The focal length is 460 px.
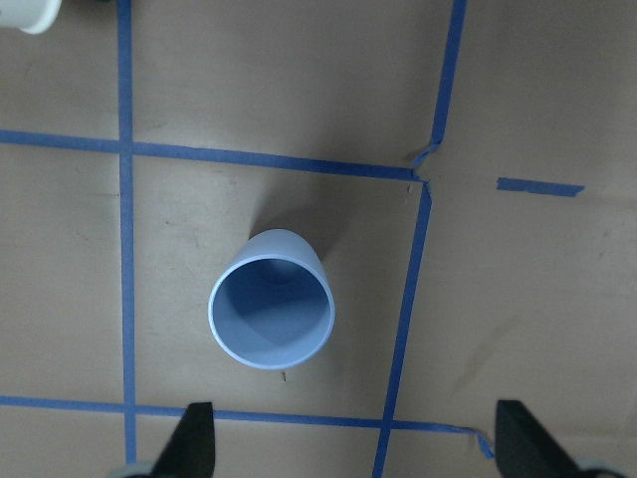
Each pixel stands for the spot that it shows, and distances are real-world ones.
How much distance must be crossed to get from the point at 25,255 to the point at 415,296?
1.075 ft

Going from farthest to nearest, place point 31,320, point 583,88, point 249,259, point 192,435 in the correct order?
1. point 31,320
2. point 583,88
3. point 249,259
4. point 192,435

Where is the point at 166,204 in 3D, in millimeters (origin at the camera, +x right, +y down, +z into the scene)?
(-125, -27, 369)

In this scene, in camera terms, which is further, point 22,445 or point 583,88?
point 22,445

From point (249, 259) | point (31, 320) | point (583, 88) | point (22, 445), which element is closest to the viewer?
point (249, 259)

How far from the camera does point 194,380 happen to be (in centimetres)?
41.8

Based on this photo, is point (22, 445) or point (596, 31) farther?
point (22, 445)

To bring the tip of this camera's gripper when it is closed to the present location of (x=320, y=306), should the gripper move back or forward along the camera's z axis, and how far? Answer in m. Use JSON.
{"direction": "forward", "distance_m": 0.166}

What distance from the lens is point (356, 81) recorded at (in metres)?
0.35

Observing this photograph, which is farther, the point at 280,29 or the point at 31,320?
the point at 31,320

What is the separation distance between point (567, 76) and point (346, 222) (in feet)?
0.67

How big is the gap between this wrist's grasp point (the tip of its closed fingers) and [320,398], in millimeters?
285

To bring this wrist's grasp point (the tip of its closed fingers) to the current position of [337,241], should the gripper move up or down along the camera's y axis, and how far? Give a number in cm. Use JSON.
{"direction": "up", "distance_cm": 5.6}

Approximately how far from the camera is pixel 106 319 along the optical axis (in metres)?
0.40

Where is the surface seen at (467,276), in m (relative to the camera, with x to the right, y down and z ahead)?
(0.125, 0.033, 0.399)

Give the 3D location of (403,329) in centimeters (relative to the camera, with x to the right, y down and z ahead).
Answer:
(7.2, 8.1, 41.2)

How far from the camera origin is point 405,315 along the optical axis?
1.339 feet

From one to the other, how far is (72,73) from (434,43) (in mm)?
268

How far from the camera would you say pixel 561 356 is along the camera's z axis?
427 mm

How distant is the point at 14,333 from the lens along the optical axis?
0.40 m

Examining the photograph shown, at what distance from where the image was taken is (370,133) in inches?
14.16

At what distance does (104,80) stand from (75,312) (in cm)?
19.4

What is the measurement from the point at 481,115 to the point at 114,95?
279mm

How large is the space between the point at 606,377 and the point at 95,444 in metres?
0.49

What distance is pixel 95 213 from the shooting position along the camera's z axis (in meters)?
0.37

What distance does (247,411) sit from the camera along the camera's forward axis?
16.93 inches

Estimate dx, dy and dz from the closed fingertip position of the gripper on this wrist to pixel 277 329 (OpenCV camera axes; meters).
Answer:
(-0.045, 0.008, 0.179)
